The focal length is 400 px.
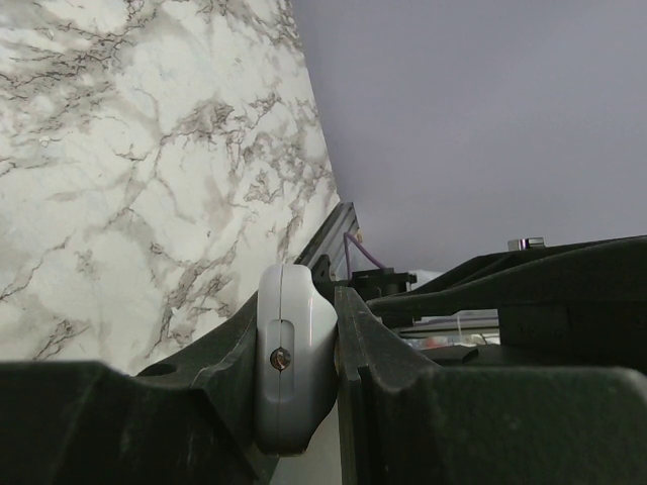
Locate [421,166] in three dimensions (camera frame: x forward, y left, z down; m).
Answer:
(0.728, -0.174, -0.150)

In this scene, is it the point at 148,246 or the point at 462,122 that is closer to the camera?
the point at 148,246

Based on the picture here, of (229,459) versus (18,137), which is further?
(18,137)

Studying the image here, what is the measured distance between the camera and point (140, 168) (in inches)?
11.64

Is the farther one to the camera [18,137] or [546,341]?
[18,137]

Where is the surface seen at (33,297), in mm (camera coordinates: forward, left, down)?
(213, 159, 27)

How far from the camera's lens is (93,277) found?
24.9 centimetres

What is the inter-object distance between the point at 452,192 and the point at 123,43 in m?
0.59

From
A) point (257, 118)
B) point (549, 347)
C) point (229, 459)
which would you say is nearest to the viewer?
point (229, 459)

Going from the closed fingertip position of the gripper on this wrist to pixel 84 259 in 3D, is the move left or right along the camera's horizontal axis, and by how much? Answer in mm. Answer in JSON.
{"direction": "left", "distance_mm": 144}

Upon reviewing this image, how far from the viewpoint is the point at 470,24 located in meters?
0.61

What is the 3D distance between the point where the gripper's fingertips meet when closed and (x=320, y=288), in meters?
0.41

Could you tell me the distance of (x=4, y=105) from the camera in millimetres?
210

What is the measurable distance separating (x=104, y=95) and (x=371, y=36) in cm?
50.7

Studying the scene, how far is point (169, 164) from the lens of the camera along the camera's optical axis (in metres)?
0.33

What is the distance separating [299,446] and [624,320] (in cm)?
13.6

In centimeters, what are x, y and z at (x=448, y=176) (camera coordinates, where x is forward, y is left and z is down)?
(72.5, -22.4, -13.0)

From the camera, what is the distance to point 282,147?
54.3 centimetres

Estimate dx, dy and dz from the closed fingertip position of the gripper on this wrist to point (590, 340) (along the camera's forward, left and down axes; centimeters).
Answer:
(1.6, -11.8, 2.0)

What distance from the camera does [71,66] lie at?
25.0cm

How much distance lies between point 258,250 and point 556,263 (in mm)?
339

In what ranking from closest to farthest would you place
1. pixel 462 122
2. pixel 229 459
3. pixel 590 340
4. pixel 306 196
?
pixel 229 459, pixel 590 340, pixel 306 196, pixel 462 122

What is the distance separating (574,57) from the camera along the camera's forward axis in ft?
1.96

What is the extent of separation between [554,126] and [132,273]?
2.190 feet

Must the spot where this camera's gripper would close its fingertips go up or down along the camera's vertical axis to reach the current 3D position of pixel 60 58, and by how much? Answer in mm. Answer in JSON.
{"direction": "up", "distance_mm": 137}

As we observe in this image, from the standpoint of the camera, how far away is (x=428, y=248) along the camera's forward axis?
2.626ft

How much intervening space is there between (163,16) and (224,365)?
1.197ft
